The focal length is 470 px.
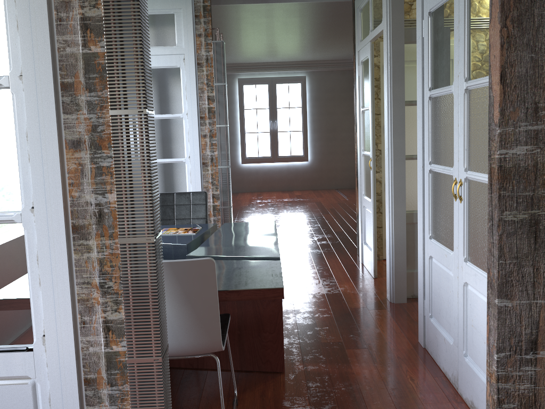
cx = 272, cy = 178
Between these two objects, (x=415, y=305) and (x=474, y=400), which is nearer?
(x=474, y=400)

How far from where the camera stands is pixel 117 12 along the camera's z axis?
142 cm

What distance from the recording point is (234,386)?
8.28 ft

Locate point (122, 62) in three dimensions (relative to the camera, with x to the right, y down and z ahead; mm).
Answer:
(-458, -353, 1442)

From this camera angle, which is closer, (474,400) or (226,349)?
(474,400)

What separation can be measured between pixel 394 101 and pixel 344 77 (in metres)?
7.63

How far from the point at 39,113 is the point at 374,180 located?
3.35 m

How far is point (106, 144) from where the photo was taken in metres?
1.47

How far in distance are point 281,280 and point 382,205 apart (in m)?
2.87

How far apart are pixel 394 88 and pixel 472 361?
6.75 ft

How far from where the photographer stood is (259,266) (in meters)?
2.66

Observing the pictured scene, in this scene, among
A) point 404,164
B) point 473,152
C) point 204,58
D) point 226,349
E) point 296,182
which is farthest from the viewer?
point 296,182

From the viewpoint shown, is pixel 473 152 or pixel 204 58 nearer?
pixel 473 152

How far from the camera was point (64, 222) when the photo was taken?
1.51 metres

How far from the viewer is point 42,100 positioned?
4.82ft

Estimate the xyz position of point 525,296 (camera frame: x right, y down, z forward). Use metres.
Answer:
(0.77, 0.36, 1.45)

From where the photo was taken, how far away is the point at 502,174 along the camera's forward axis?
1408 millimetres

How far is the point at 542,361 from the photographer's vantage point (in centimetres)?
147

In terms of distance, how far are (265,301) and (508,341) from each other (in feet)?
4.93

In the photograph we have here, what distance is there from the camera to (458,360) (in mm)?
2469

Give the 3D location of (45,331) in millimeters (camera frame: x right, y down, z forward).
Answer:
(-742, 501, 1541)

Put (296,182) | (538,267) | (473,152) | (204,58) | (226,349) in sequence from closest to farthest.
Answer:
1. (538,267)
2. (473,152)
3. (226,349)
4. (204,58)
5. (296,182)

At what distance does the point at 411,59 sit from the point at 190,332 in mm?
2759
